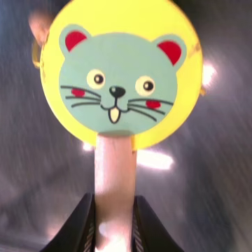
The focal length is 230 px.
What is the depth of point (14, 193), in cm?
22.0
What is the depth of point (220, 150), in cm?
15.4
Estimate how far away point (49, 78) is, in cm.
7.8
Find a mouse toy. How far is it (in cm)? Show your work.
Position in the image: (120, 73)
Edge pixels: (40, 75), (202, 75)
Span in the image = 202 - 40 = 162 px
Physical span ~ 5.4 cm
Depth = focal length * physical span / span in the image = 230 * 5.4 / 162 = 7.7 cm
